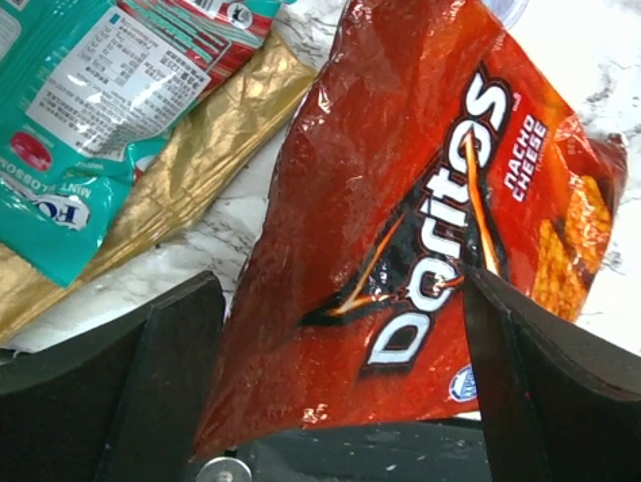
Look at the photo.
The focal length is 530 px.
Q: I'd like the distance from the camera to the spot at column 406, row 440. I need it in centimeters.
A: 31.3
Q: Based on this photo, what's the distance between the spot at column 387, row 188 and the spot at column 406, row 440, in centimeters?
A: 18.7
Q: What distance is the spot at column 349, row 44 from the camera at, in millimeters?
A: 175
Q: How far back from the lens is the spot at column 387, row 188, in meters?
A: 0.188
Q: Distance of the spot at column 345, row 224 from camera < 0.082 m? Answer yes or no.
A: No.
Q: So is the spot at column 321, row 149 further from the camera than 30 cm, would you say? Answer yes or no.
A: No.
